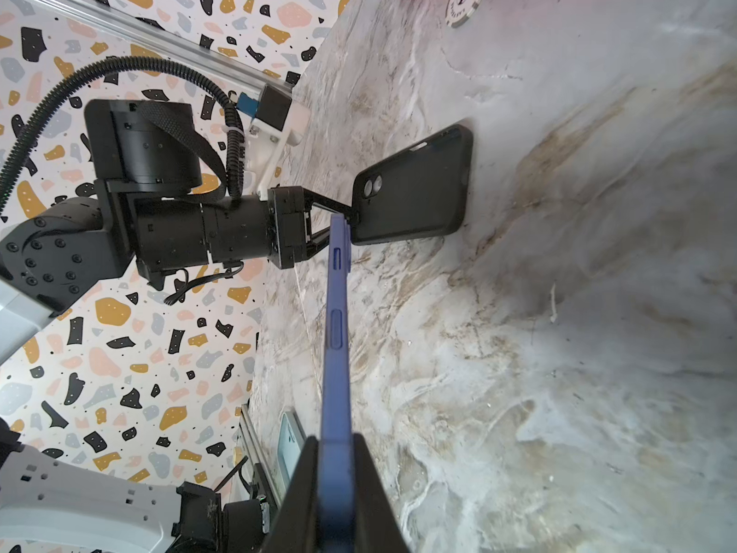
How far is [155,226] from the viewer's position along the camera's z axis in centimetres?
22.7

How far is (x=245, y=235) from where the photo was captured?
26.0cm

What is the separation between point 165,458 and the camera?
2.158 ft

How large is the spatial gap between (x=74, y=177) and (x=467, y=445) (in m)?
0.792

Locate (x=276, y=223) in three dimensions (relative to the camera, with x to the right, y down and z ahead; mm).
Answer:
(-81, -43, 262)

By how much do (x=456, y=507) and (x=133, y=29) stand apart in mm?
875

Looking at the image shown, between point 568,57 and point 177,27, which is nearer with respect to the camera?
point 568,57

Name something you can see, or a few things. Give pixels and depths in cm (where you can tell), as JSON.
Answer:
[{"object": "small round disc", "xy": [462, 9]}, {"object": "marble tabletop", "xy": [592, 358], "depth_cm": 14.8}]

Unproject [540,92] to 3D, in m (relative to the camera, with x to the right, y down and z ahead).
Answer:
(0.096, -0.097, 0.186)

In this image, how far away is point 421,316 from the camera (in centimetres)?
24.4

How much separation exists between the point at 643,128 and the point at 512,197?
5.9 cm

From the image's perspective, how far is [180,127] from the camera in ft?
0.691

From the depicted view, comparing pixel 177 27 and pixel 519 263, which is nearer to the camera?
pixel 519 263

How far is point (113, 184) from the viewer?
0.676 feet

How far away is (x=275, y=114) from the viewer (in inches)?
10.19

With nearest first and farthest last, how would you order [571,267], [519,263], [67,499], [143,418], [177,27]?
[571,267] → [519,263] → [67,499] → [177,27] → [143,418]

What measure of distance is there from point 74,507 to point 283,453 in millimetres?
237

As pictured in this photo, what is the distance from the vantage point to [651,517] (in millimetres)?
127
